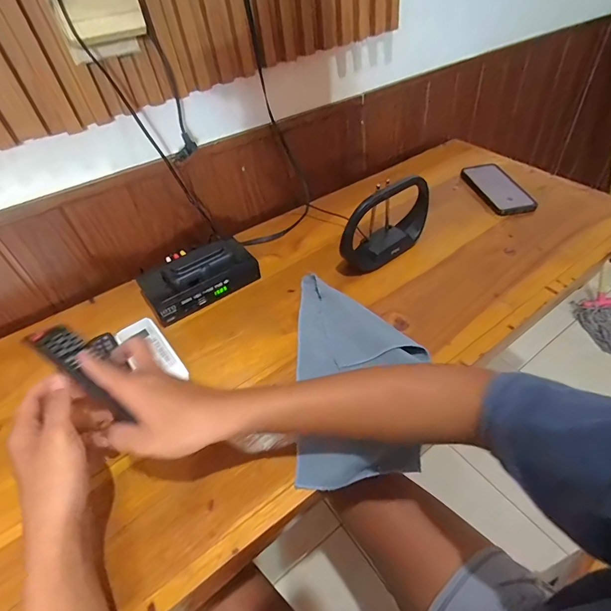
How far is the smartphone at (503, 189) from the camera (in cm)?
71.6
